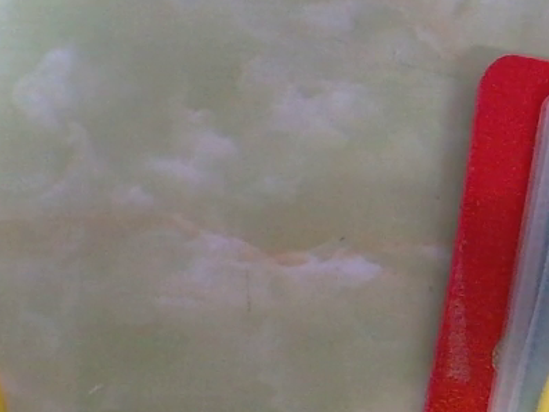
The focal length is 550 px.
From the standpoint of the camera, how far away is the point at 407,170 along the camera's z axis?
104 mm

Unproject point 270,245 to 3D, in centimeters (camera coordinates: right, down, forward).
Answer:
(-0.1, 0.7, 10.1)

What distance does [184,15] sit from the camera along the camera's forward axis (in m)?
0.103

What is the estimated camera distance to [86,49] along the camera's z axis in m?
0.102

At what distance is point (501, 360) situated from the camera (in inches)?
3.89

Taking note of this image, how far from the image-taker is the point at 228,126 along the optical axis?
10.2 cm

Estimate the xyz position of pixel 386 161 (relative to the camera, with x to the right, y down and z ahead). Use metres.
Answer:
(0.021, -0.009, 0.104)

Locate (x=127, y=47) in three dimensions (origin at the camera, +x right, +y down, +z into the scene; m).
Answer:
(-0.028, -0.030, 0.102)

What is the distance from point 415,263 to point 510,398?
0.030 m

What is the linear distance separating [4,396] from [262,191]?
5.9 centimetres

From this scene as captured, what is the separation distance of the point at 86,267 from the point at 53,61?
0.039 meters

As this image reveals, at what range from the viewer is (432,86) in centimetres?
10.5

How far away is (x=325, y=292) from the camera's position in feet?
0.333

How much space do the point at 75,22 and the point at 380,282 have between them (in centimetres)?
7.6

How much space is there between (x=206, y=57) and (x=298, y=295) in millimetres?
48

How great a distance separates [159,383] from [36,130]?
52 millimetres

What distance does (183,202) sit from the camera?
0.331 feet

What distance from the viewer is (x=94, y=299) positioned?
0.324 ft
